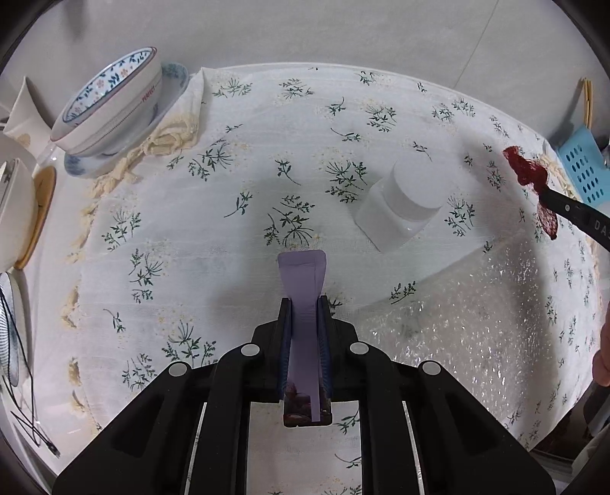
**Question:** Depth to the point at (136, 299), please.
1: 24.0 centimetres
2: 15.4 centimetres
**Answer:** 2

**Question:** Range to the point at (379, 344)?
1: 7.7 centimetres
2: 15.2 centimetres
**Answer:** 2

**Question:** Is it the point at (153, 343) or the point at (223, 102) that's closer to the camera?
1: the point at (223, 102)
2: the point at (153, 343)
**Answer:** 2

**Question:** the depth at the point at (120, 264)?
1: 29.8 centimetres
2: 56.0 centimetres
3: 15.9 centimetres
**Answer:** 3

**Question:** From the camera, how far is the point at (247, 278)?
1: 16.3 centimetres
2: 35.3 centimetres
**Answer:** 1

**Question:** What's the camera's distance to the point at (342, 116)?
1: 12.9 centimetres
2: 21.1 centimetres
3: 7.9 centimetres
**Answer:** 2

